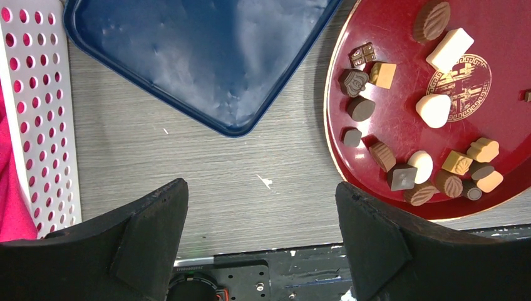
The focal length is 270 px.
> Pulling the white basket seen at column 36, row 83 to centre it in the picture: is the trailing edge its left or right side? Return JSON.
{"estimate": "left"}
> If you stood where the camera is, facing the same way, which way, left or right, would you turn your head to look straight at the white basket seen at column 36, row 83? Return JSON.
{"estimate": "left"}
> Scanning the image from left to right, would you reach the blue lid seen at column 211, row 53 after or before the gripper? Return JSON.
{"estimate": "before"}
